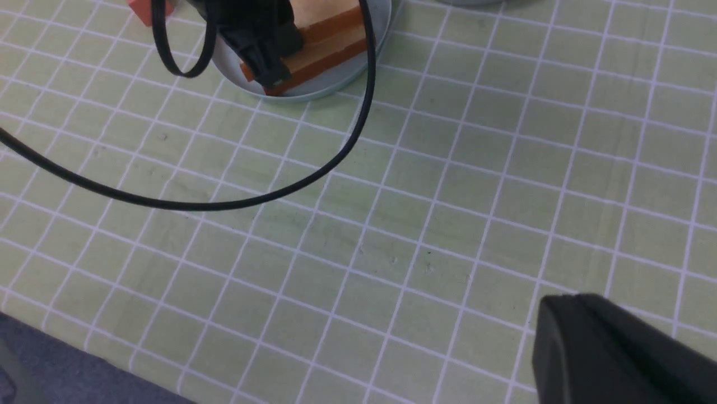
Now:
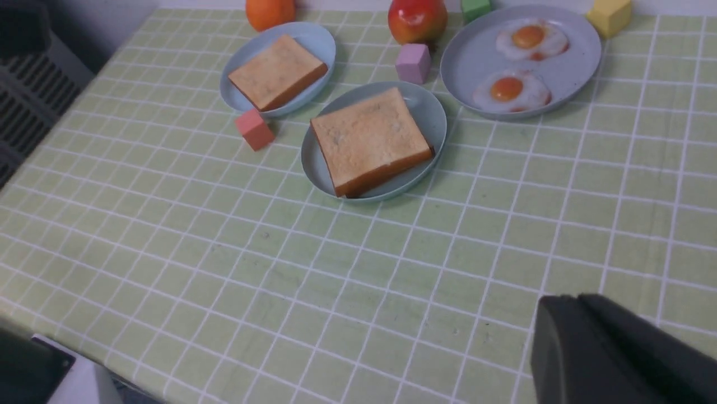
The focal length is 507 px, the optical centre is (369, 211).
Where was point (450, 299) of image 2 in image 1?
[388, 223]
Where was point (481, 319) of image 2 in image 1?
[423, 247]
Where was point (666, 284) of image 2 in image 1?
[627, 211]
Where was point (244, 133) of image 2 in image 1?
[131, 2]
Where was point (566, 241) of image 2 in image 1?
[522, 159]
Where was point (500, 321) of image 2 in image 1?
[444, 249]
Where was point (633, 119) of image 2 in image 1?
[606, 15]
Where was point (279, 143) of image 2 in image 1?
[178, 17]
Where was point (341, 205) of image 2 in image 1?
[259, 103]
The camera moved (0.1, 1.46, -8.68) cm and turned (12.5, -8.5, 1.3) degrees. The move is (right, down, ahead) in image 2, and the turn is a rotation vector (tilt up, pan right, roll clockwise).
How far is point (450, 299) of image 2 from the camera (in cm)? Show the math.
Match in image 1: (388, 223)
Lens distortion: small
Corrected for the turn = (388, 223) rotated by (-12.5, 8.5, -1.3) degrees = (468, 336)
Disparity in y = 336 - 299 = 37 px
Pixels from centre = 336 - 211 = 125 px
Depth = (focal length · move down - pixels from centre · move ahead) / disparity = (507 · 1.46 - 125 · (-8.68)) / 37 = (740.22 - (-1085)) / 37 = 1825.22 / 37 = 49.3 cm
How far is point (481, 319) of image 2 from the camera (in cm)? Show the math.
Match in image 1: (423, 247)
Lens distortion: small
Corrected for the turn = (423, 247) rotated by (-12.5, 8.5, -1.3) degrees = (507, 362)
Disparity in y = 362 - 319 = 43 px
Pixels from centre = 362 - 211 = 151 px
Depth = (focal length · move down - pixels from centre · move ahead) / disparity = (507 · 1.46 - 151 · (-8.68)) / 43 = (740.22 - (-1310.68)) / 43 = 2050.9 / 43 = 47.7 cm
